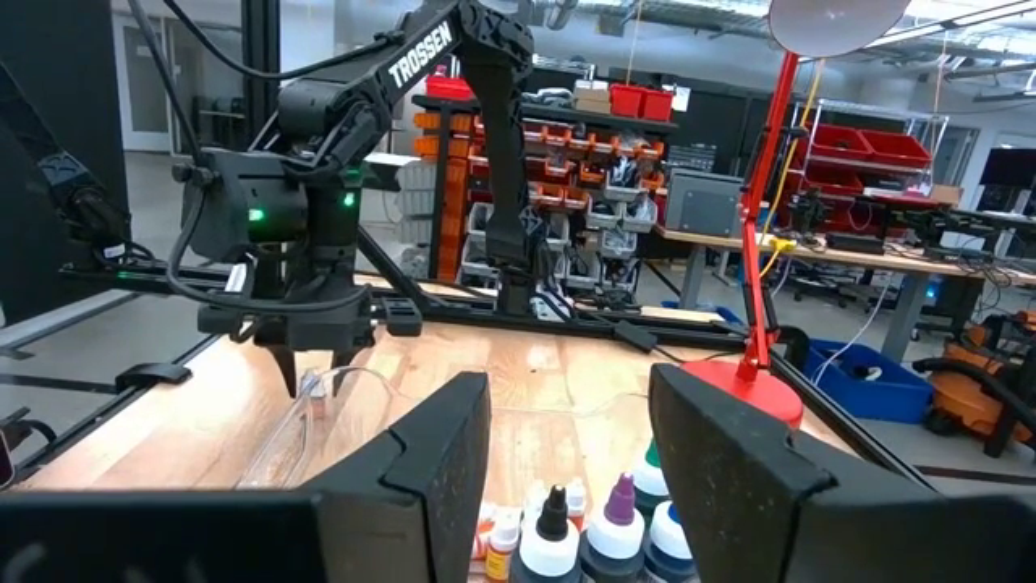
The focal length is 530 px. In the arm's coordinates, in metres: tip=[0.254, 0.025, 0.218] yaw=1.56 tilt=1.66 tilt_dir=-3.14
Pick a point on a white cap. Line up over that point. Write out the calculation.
White cap: pixel (547, 557)
Going straight down, the gripper lands: below the image
Offset right in the image ~ 0.016 m
Offset up in the image ~ 0.103 m
Image right, in the arm's axes = (cos(yaw), sin(yaw)) = (cos(1.56), sin(1.56)) = (0.011, 1.000)
Image up, in the arm's axes = (-sin(yaw), cos(yaw)) = (-1.000, 0.011)
Move = offset right * image right + offset up * image up = 0.016 * (0.011, 1.000) + 0.103 * (-1.000, 0.011) = (-0.103, 0.017) m
Target = tip + move = (0.254, 0.025) + (-0.103, 0.017) = (0.151, 0.042) m
Length of the move = sqrt((-0.103)**2 + 0.017**2) = 0.104 m
Already lined up (within 0.02 m)? 0.104 >= 0.02, so no
